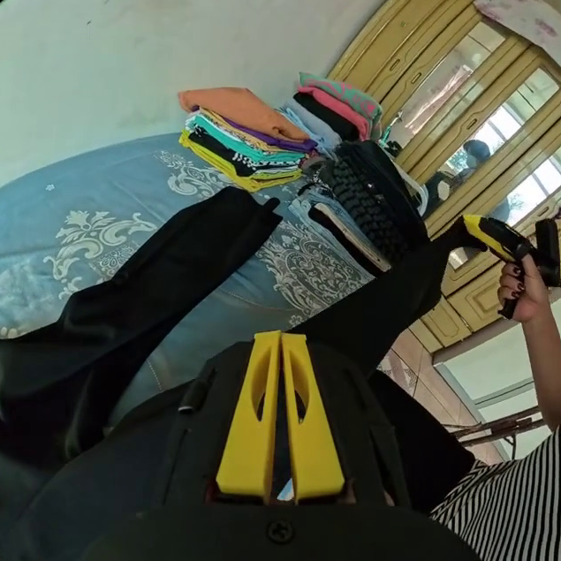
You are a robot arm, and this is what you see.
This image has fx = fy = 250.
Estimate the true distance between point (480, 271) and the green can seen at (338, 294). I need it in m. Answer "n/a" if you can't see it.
n/a
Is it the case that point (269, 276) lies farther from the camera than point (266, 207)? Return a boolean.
False
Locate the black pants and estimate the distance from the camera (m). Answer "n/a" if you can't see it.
(118, 354), 0.381 m
